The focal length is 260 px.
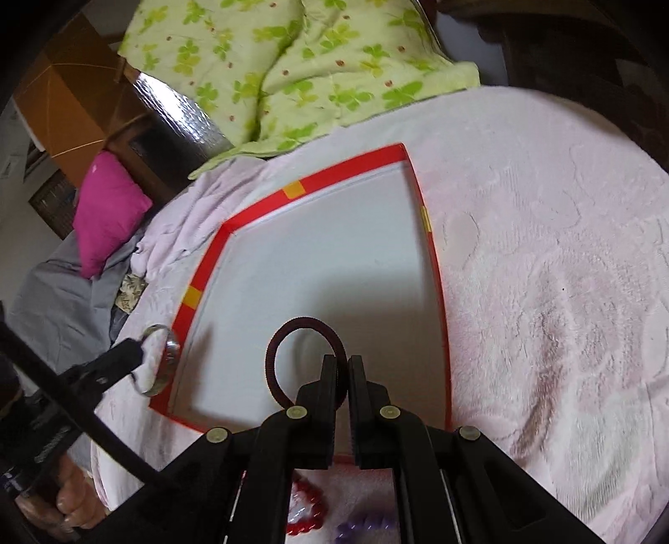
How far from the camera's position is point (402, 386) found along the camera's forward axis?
0.431 ft

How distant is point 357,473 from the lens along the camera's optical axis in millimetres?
117

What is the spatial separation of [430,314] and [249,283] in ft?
0.601

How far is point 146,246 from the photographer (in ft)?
1.815

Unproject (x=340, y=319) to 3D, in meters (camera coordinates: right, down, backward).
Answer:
(0.001, 0.017, -0.175)

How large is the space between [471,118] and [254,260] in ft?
1.162

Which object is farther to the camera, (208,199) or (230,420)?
(208,199)

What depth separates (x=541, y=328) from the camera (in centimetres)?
11.4

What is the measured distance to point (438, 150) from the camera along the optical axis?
24.7 cm

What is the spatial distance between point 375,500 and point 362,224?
0.205m

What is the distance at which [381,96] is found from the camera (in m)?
0.426

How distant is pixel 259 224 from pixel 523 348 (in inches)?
12.49

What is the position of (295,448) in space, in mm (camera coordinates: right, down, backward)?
(-13, 47, -68)

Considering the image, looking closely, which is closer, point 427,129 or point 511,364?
point 511,364

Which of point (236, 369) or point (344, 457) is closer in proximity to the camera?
point (344, 457)

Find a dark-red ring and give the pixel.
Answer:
[274,346]

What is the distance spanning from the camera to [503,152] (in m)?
0.201

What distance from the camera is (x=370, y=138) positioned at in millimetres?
346
